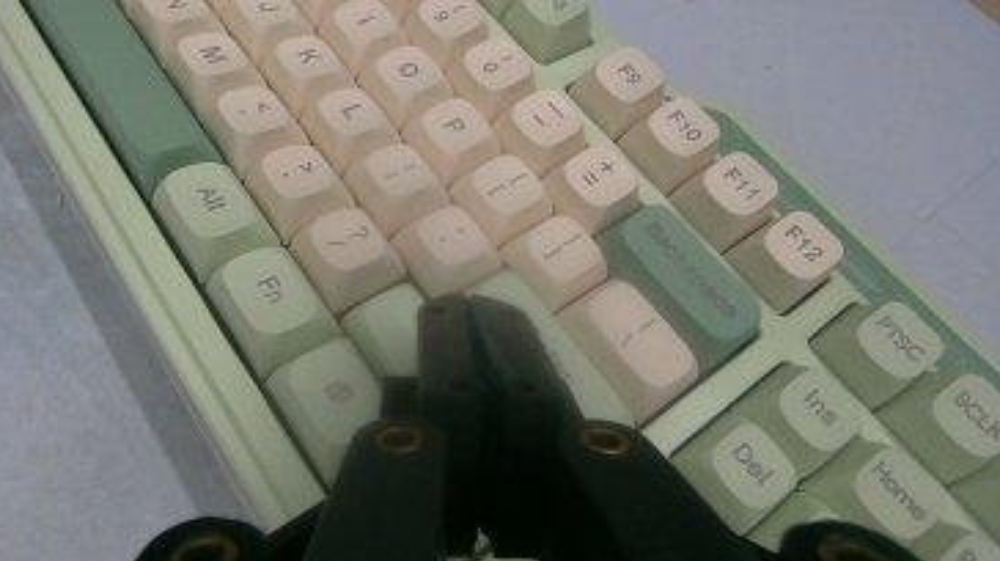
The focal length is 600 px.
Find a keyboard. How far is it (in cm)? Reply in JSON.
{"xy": [292, 152], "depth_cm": 12.4}
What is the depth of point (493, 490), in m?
0.077
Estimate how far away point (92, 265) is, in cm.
13.6
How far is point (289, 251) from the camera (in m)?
0.120
